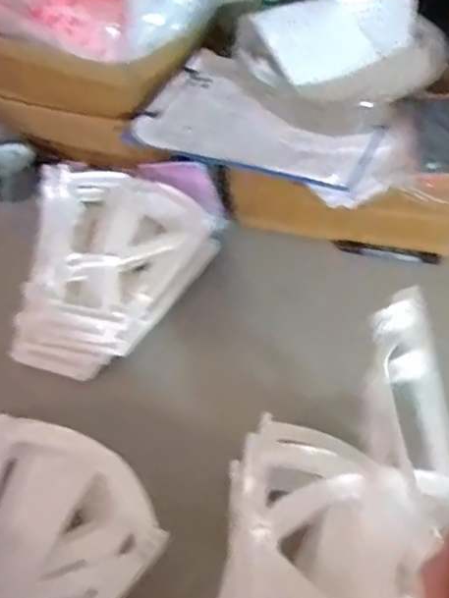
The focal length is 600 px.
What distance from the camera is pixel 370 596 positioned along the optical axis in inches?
18.10

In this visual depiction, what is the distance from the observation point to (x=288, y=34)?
2.643 ft

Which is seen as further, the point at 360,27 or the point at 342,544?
the point at 360,27

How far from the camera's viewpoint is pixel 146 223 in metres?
0.770

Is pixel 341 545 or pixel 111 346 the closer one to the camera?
pixel 341 545

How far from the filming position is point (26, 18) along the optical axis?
879mm

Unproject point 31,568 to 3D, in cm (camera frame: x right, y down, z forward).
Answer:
(-16.9, 24.0, 54.3)

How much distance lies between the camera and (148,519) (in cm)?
54.1

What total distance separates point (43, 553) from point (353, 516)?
0.281m

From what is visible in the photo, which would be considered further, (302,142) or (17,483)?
(302,142)

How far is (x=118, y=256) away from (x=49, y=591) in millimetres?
369

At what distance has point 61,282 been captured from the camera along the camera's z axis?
2.351ft

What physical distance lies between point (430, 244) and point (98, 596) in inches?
21.37

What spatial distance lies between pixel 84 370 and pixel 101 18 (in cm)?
46.3

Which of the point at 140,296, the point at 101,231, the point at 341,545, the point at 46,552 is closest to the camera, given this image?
the point at 341,545

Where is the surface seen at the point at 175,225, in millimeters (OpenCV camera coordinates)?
(-59, -92, 771)

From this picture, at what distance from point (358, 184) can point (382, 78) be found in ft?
0.648

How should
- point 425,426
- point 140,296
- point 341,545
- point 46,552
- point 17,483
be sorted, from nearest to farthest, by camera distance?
point 425,426
point 341,545
point 46,552
point 17,483
point 140,296

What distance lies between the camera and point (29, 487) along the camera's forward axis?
605mm

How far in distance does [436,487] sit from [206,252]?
0.391 metres

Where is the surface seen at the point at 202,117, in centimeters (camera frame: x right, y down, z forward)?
(-2.7, -24.8, 84.4)

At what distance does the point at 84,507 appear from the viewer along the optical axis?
57.0 cm

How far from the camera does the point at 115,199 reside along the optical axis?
82.1cm
